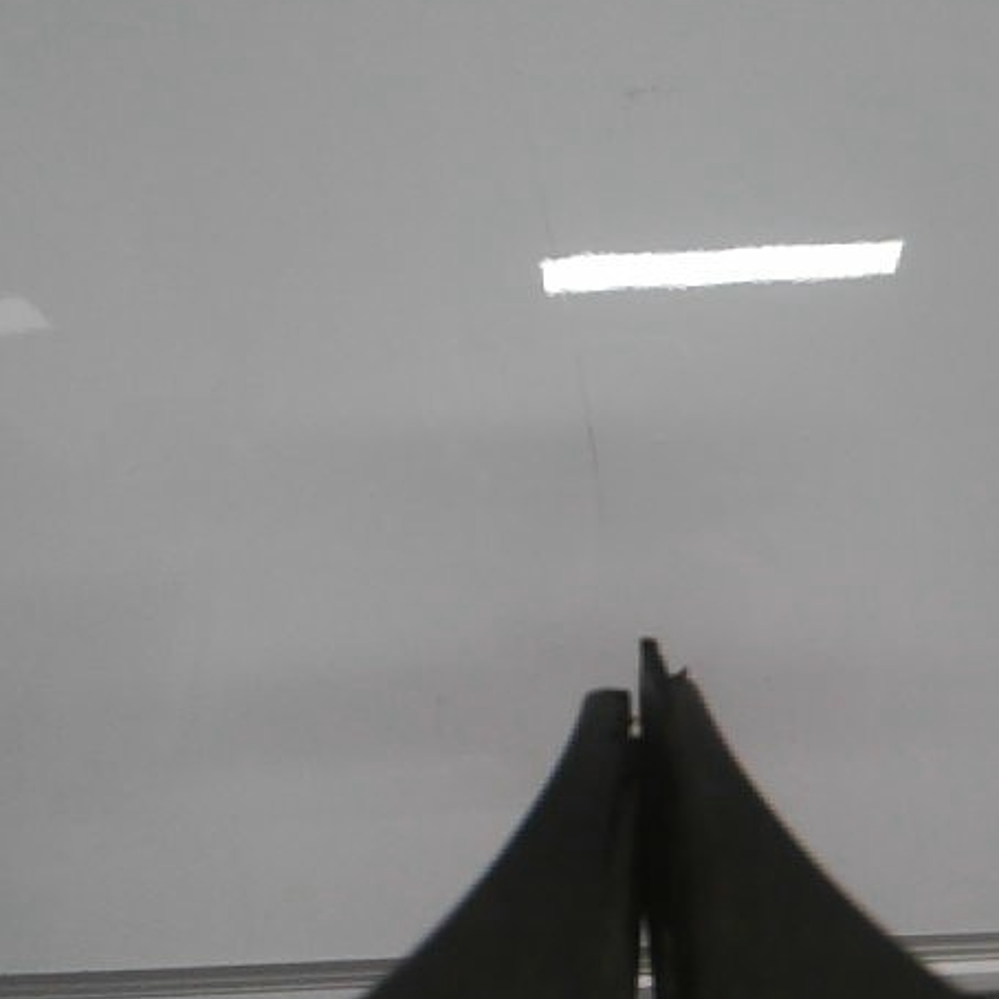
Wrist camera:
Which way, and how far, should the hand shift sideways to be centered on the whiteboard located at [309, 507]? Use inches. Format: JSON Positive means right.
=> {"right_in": -3.7}
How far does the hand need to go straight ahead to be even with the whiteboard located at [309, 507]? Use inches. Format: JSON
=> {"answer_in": 7.2}
